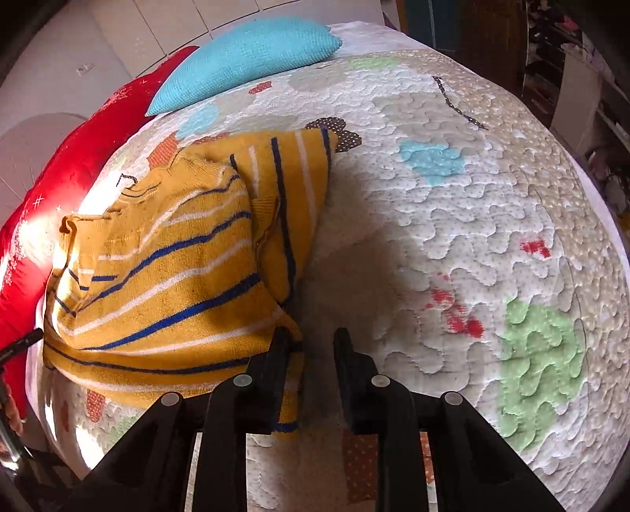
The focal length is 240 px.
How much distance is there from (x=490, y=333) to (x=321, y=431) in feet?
0.347

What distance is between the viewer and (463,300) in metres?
0.116

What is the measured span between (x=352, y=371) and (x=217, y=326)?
0.070 meters

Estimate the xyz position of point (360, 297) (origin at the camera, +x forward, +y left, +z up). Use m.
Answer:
(0.135, -0.028, -0.015)

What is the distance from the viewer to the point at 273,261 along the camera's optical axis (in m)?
0.137

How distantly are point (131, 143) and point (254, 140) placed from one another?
1.619ft

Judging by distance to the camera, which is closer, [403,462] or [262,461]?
[403,462]

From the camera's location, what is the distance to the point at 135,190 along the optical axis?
0.861 feet

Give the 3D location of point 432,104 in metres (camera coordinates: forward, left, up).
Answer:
(0.193, -0.133, 0.182)

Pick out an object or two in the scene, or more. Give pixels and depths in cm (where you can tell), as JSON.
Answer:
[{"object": "quilted bedspread", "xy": [453, 221], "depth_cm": 13.7}, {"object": "turquoise cushion", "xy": [244, 63]}]

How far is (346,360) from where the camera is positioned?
0.295ft

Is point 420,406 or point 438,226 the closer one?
point 420,406

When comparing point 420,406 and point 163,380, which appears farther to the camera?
point 163,380

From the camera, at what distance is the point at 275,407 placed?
2.78 inches

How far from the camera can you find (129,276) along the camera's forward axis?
138 mm

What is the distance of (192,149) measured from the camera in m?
0.238

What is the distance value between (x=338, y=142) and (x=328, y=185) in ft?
0.197

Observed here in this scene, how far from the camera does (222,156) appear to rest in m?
0.216
